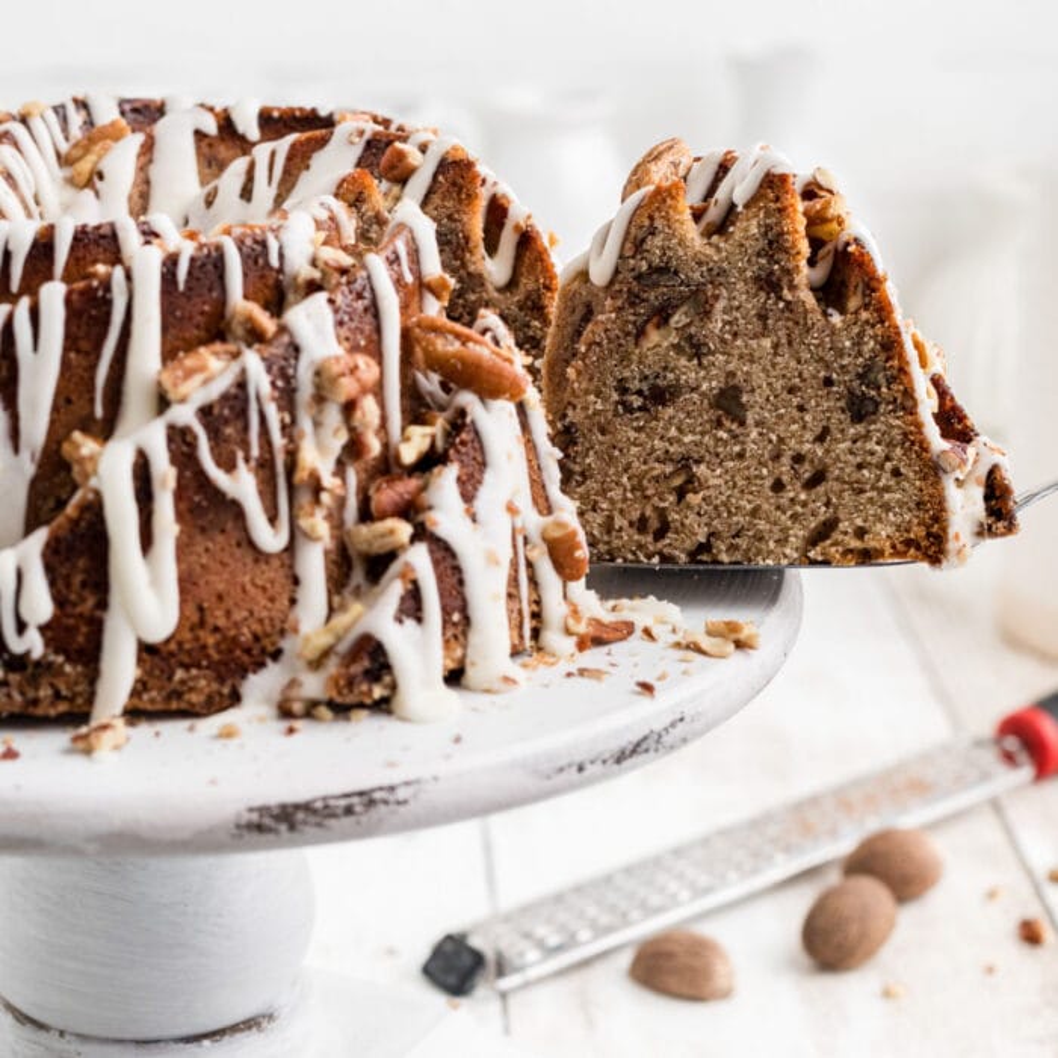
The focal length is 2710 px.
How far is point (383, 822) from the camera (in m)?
0.518
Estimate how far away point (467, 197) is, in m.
0.601
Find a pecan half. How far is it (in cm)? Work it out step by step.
Position in the image: (464, 358)
Edges: (405, 327), (525, 392)
Span in pixels = √((525 − 405)² + (392 − 327)²) = 136 px
Real span ≈ 2.8 cm
Depth = focal length × real span ÷ span in pixels = 2710 × 2.8 ÷ 136 = 55.8 cm
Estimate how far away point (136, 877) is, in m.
0.617
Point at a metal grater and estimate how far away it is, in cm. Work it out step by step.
Position in the image: (723, 865)
Edges: (433, 978), (1027, 751)
Span in pixels = √((1027 − 433)² + (978 − 751)²) = 636 px
Real span ≈ 19.9 cm
Depth = focal length × real span ÷ span in pixels = 2710 × 19.9 ÷ 636 = 84.8 cm
